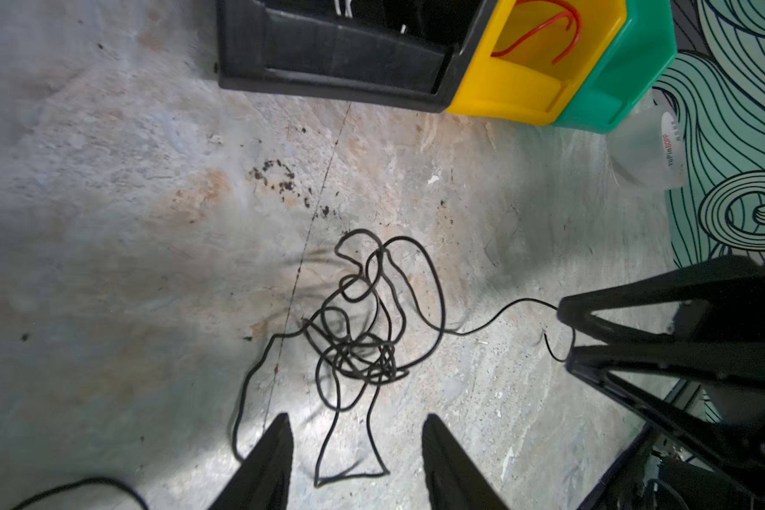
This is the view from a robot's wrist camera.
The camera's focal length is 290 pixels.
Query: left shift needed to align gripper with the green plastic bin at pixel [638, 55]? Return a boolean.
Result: False
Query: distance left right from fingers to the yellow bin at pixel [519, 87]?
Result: 10.7 cm right.
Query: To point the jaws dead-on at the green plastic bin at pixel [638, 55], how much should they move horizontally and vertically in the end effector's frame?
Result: 25.5 cm right, 12.7 cm up.
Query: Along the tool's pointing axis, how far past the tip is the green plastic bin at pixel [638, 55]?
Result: 24.1 cm.
